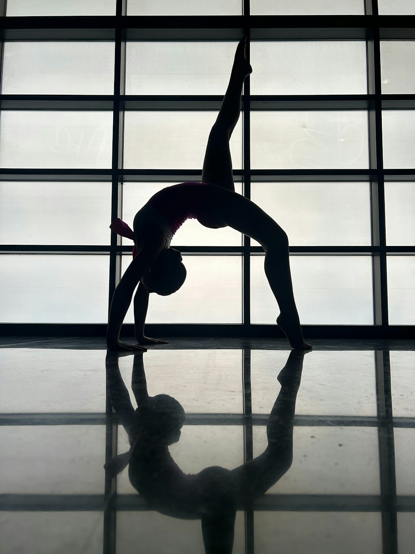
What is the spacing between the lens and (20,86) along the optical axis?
3479 millimetres

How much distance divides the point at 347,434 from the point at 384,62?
13.1ft

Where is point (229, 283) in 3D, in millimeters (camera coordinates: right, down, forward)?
(202, 58, 3312)

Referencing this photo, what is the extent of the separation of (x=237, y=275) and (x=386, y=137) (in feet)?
6.25

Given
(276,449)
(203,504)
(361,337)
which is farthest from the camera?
(361,337)

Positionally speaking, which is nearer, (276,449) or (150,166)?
(276,449)

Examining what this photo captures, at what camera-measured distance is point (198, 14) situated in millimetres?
3559

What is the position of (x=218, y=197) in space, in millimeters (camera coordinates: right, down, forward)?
(55, -397, 1788)

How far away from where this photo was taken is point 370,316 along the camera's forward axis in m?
3.26

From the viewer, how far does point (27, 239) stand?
3.28 m

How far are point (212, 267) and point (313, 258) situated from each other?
37.0 inches

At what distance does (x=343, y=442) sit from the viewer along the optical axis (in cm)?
50

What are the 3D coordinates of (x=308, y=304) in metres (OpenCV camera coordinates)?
(0.94, 0.25, 3.31)

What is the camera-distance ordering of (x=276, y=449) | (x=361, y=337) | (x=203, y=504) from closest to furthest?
(x=203, y=504), (x=276, y=449), (x=361, y=337)

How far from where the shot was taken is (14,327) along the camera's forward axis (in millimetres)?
3080

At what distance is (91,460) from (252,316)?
2.90 meters

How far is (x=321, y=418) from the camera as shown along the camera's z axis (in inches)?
24.1

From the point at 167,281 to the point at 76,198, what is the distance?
1960mm

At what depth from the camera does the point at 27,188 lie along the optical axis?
3344 mm

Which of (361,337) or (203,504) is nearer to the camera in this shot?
(203,504)

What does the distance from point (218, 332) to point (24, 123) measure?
269 cm

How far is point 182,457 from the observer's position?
43cm
